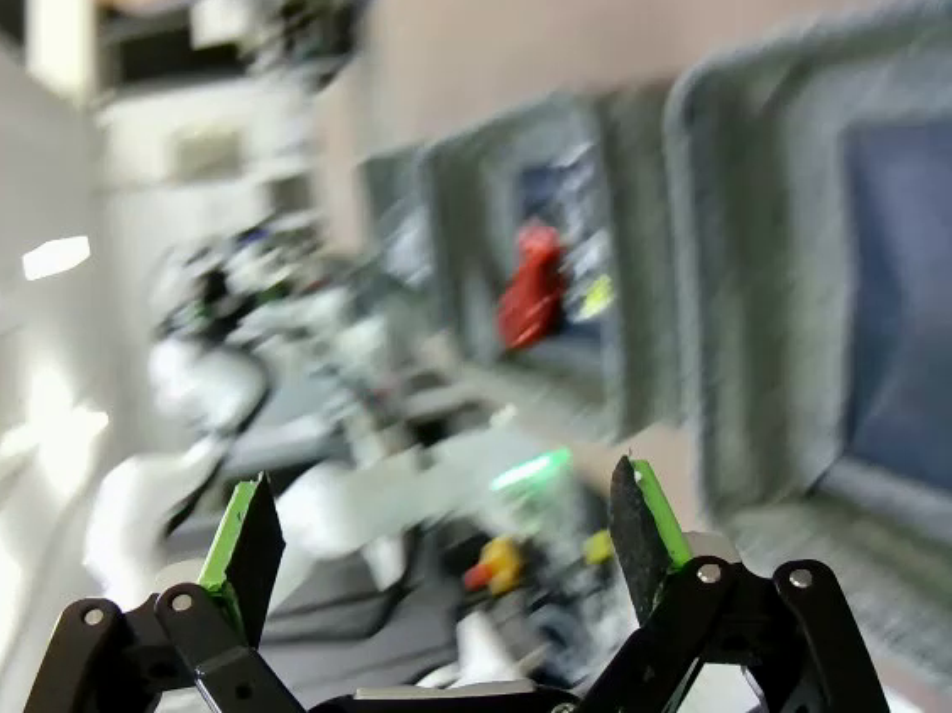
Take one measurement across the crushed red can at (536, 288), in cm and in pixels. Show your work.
Physical size ≈ 4.6 cm
Edges: (510, 285), (562, 292)
Apparent size = √((562 − 510)² + (292 − 285)²) = 52 px
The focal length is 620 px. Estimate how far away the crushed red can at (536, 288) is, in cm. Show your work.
Depth = focal length × physical size / apparent size = 620 × 4.6 / 52 = 54.8 cm
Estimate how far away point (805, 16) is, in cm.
23.5
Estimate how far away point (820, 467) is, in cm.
26.5
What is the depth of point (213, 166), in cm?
517.5
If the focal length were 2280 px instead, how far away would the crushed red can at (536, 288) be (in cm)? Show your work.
Depth = focal length × physical size / apparent size = 2280 × 4.6 / 52 = 201.7 cm
